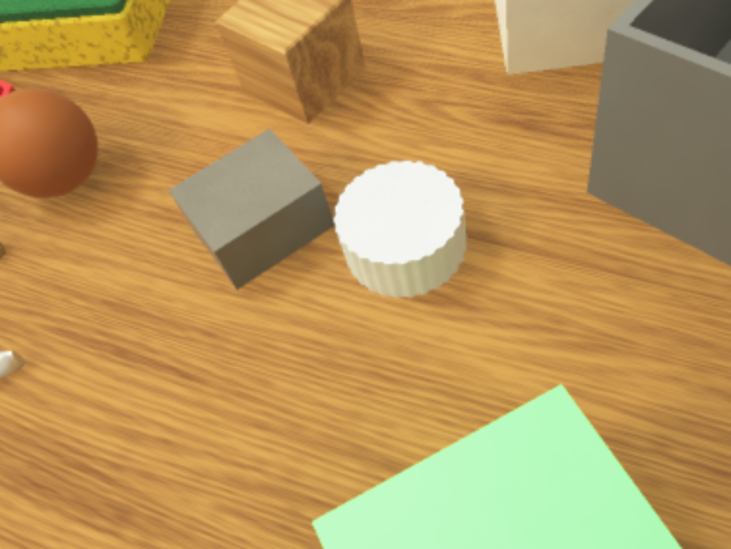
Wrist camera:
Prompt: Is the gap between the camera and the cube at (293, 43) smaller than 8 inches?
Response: Nope.

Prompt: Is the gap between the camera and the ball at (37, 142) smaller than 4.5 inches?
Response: Nope.

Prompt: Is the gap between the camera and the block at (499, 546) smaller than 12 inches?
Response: Yep.

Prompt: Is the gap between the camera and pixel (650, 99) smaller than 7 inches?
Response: Nope.

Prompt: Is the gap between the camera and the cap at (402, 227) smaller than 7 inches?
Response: Nope.

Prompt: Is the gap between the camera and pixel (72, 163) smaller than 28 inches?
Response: Yep.

